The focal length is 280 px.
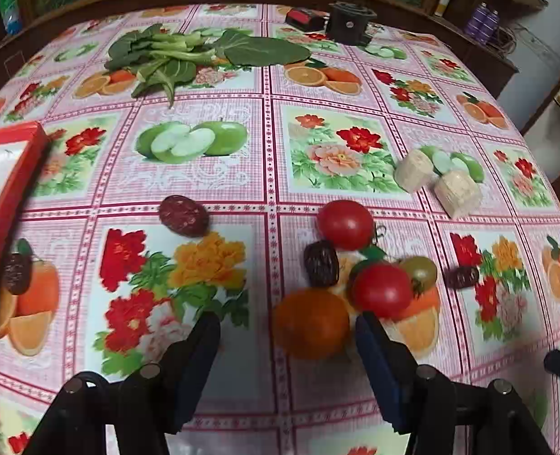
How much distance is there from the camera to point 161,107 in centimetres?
21.5

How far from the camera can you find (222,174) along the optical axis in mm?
183

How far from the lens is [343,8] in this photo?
29.7 cm

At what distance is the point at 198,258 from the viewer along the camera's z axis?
0.499 feet

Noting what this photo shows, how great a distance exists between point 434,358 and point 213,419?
0.433ft

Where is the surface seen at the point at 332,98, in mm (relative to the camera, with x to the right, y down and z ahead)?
(51, -128, 250)

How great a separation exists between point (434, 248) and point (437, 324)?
0.184 feet

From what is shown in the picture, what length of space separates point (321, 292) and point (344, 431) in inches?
3.07

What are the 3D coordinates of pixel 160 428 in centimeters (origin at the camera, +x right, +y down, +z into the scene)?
(-3.1, 5.1, 5.3)

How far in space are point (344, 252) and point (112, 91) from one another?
273 millimetres

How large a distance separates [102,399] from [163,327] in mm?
68

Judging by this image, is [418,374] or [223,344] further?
[223,344]

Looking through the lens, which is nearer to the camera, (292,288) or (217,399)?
(217,399)

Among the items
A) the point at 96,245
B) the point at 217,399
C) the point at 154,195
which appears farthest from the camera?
the point at 154,195

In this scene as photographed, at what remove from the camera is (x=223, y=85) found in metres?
0.239

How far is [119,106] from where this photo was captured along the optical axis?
0.214 m

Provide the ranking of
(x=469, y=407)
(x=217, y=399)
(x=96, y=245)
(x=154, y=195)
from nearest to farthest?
(x=469, y=407), (x=217, y=399), (x=96, y=245), (x=154, y=195)

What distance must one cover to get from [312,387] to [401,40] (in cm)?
53.9

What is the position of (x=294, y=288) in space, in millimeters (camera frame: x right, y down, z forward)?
(8, 34, 151)

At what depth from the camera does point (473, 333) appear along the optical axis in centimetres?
14.8

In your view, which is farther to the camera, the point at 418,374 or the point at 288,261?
the point at 288,261

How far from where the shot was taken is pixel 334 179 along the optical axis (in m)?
0.194

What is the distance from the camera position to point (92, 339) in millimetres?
119
